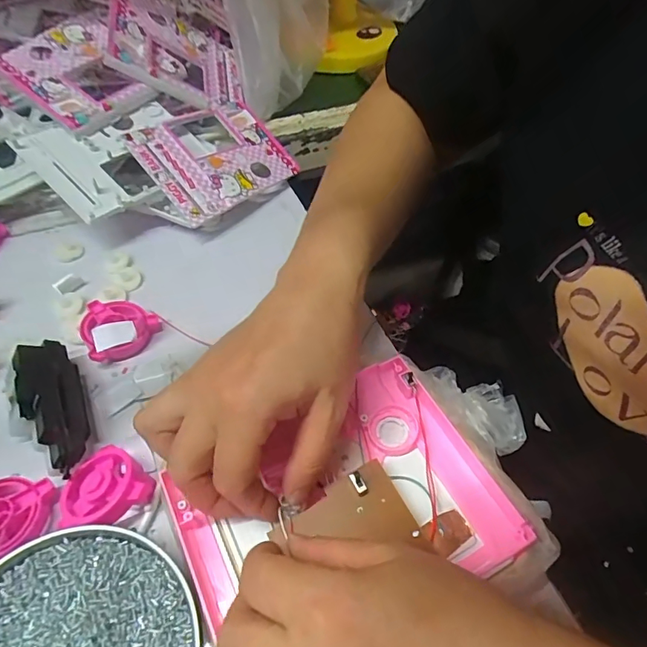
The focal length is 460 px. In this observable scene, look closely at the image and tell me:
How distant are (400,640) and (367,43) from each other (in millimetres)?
727

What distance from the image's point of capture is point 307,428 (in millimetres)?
231

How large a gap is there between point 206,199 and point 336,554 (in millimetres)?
339

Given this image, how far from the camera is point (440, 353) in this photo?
445 mm

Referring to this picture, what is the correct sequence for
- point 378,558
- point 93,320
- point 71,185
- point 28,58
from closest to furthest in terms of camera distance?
1. point 378,558
2. point 93,320
3. point 71,185
4. point 28,58

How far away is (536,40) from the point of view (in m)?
0.242

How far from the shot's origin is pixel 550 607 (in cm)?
24.4

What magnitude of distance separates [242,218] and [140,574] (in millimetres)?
317

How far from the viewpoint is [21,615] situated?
243 millimetres

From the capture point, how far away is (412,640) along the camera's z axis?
0.153 metres

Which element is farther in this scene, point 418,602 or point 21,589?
point 21,589

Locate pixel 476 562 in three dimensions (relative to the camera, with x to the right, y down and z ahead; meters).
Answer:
(0.081, 0.127, 0.235)

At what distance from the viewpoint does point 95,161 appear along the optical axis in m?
0.443

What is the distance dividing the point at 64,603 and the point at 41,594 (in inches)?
0.58

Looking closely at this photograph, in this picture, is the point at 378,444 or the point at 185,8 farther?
the point at 185,8

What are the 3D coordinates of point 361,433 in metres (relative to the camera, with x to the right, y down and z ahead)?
(0.024, 0.069, 0.280)

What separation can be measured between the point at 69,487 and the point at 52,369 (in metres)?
0.087

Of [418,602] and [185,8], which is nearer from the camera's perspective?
[418,602]

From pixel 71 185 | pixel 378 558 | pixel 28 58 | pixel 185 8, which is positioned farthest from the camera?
pixel 185 8

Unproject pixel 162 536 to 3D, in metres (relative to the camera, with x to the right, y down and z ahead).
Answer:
(-0.098, 0.131, 0.280)

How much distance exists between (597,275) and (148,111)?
458 millimetres

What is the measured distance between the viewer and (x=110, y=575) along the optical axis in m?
0.250

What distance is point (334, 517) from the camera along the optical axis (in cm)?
24.5
